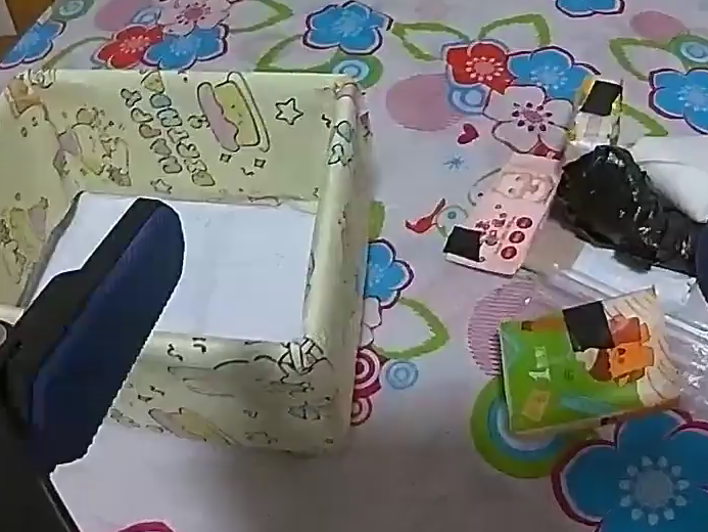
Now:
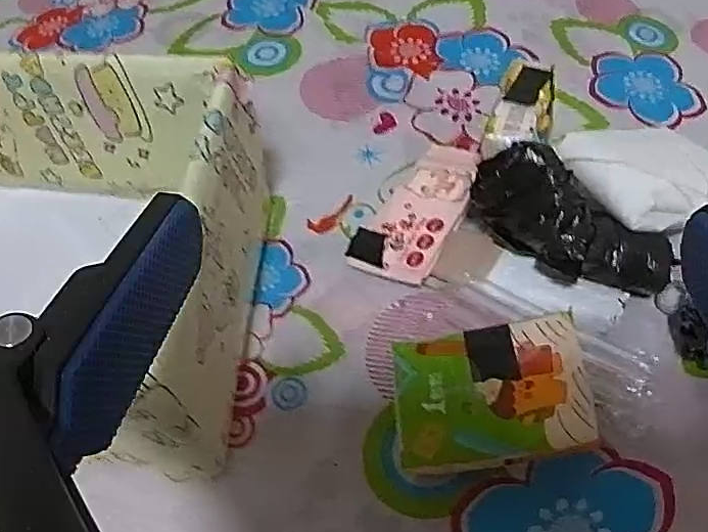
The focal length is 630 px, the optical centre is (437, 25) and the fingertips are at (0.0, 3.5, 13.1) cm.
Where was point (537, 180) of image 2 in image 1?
[617, 180]
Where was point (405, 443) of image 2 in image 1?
[515, 408]
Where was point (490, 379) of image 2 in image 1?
[588, 349]
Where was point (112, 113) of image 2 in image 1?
[232, 125]
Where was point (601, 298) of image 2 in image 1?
[673, 281]
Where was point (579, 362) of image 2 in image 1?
[662, 332]
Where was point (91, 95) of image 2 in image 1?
[212, 109]
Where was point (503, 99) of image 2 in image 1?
[580, 111]
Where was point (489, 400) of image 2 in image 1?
[588, 366]
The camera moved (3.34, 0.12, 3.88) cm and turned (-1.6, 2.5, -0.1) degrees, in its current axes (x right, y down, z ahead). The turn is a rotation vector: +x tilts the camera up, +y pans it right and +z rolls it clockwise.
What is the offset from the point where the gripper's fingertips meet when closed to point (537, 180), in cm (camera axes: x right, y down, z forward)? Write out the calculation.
Same point in image 1: (617, 180)
Lens distortion: too large to triangulate
Depth by eye ≈ 26.8 cm
Right of the camera ≈ 4.4 cm
Down from the camera ≈ 6.8 cm
Offset = (right, down, depth) − fingertips = (4.4, 6.8, 26.8) − (0.0, 3.5, 13.1) = (4.4, 3.3, 13.7) cm
Would the fingertips close on that exact spot? no
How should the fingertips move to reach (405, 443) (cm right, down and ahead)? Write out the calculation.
Same point in image 1: (515, 408)
Lens distortion: too large to triangulate
Depth by eye ≈ 18.9 cm
Right of the camera ≈ -1.1 cm
Down from the camera ≈ 14.9 cm
Offset = (right, down, depth) − fingertips = (-1.1, 14.9, 18.9) − (0.0, 3.5, 13.1) = (-1.1, 11.4, 5.8) cm
Would the fingertips close on that exact spot? no
